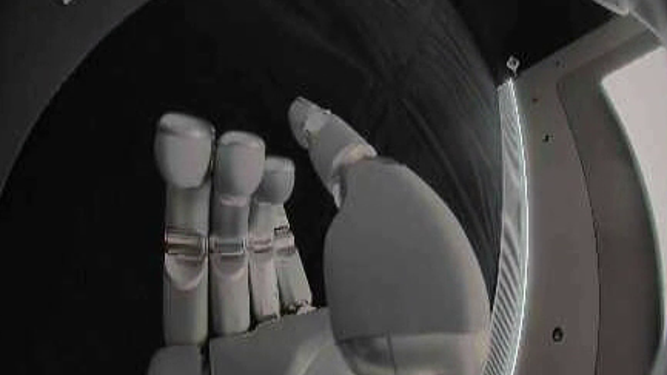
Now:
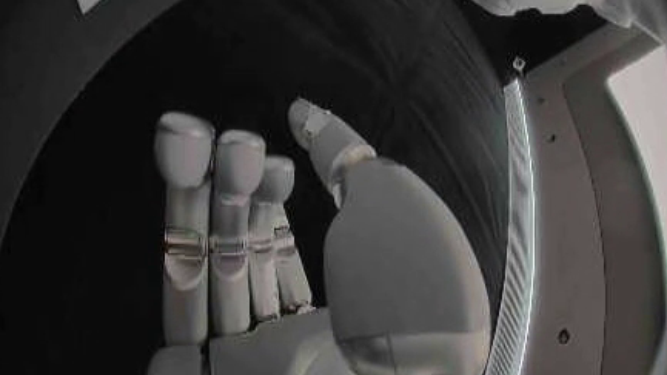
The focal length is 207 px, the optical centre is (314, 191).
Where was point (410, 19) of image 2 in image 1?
[405, 17]
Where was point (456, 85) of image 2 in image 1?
[451, 84]
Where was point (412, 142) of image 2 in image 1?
[406, 140]
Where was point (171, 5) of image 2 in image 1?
out of view
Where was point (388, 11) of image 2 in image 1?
[383, 9]
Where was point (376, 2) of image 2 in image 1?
out of view
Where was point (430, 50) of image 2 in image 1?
[425, 48]
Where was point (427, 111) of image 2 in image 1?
[421, 110]
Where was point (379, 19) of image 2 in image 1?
[374, 16]
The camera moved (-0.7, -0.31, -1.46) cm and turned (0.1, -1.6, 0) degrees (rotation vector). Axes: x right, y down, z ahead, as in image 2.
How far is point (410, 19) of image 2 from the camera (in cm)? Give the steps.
Match in image 1: (405, 17)
Lens distortion: too large to triangulate
Depth by eye ≈ 111.8 cm
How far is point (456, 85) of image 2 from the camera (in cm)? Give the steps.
Match in image 1: (451, 84)
Lens distortion: too large to triangulate
Depth by eye ≈ 128.5 cm
